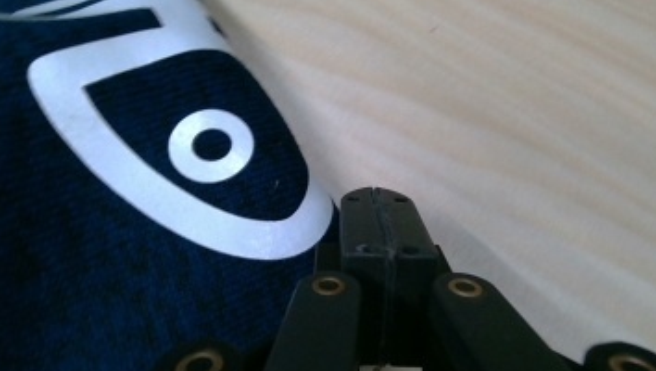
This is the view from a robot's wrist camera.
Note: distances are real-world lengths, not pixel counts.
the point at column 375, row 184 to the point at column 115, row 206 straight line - 77 mm.
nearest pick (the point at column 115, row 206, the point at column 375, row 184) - The point at column 115, row 206.
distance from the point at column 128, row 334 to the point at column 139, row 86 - 78 mm.
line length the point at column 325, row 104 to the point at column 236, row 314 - 80 mm.
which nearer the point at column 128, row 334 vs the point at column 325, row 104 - The point at column 128, row 334.
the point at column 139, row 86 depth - 131 mm.
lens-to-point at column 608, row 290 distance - 113 mm.
